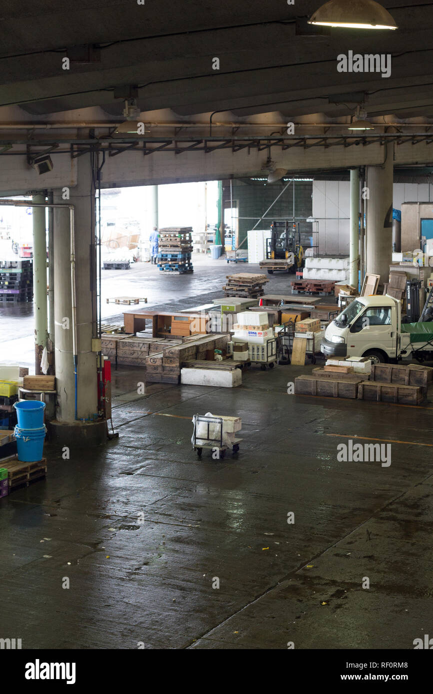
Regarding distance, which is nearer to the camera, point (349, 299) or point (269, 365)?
point (269, 365)

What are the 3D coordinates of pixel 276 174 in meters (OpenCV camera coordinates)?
(1.45, -4.19, 20.11)

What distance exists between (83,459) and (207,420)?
2152 mm

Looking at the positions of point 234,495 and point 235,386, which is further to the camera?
point 235,386

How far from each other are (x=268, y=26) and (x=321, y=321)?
543 inches

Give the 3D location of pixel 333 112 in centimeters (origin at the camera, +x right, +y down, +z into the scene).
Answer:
(313, -627, 2216)

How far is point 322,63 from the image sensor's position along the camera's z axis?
13.6 m

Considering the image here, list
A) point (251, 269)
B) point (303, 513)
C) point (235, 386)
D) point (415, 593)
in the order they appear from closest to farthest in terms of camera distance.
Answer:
point (415, 593) < point (303, 513) < point (235, 386) < point (251, 269)

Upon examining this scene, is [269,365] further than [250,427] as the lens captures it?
Yes

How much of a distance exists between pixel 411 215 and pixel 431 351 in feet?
57.8

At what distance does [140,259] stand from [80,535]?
37105 millimetres

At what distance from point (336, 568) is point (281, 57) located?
733cm

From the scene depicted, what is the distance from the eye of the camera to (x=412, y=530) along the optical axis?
34.2 feet

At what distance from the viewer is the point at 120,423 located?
618 inches

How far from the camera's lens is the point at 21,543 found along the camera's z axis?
10195 mm

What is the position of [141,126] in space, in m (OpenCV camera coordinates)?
(-1.40, -4.11, 15.45)

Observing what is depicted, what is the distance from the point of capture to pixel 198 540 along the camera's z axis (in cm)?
1022

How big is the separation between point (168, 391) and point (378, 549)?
350 inches

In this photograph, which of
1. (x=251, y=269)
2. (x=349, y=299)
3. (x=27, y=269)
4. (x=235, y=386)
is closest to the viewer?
(x=235, y=386)

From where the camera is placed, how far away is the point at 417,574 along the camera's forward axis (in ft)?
30.2

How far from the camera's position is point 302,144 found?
22.8m

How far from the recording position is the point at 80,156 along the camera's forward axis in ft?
47.3

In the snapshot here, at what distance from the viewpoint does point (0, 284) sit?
31.5 meters
